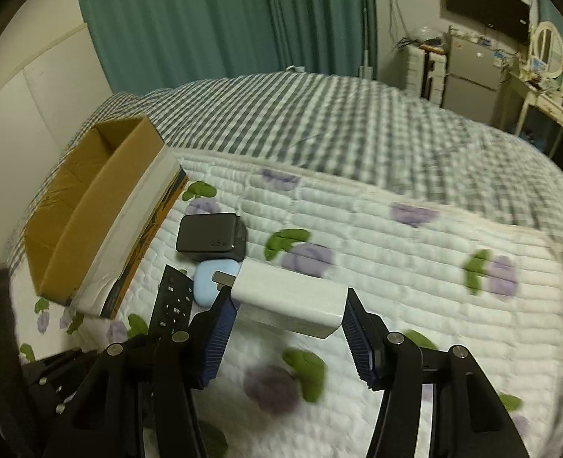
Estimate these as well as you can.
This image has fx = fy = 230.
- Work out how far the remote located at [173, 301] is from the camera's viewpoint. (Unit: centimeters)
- ~18.3 cm
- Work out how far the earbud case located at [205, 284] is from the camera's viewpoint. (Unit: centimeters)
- ~20.9 cm
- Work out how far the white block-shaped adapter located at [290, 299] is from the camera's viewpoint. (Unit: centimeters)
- ~10.0 cm
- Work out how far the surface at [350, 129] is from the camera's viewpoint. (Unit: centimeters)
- ~26.7 cm
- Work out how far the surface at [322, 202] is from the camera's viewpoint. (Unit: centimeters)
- ~23.1 cm
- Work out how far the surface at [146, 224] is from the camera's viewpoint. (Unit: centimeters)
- ~23.8 cm
